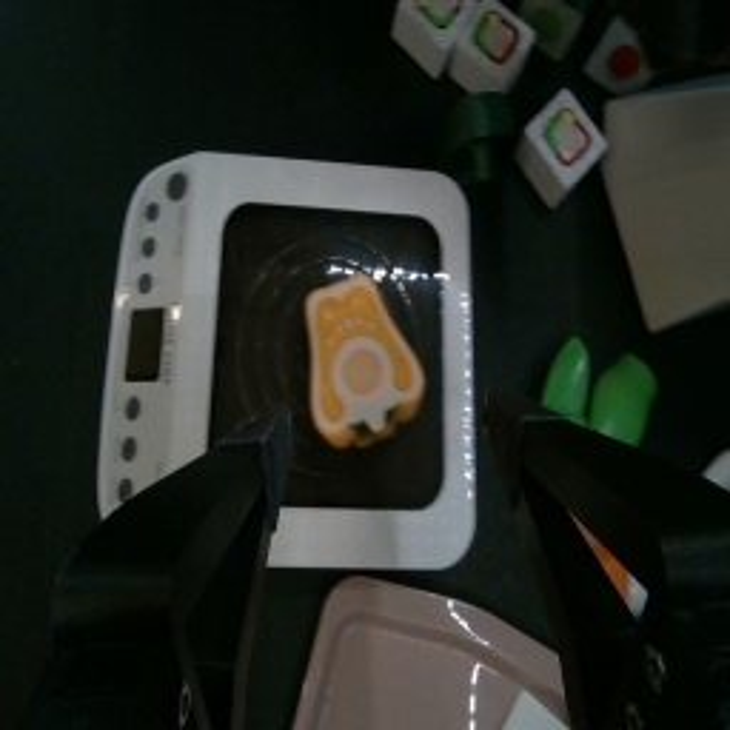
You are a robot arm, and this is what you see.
range to the spot at (440, 209) ... 25.1 cm
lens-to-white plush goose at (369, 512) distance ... not in view
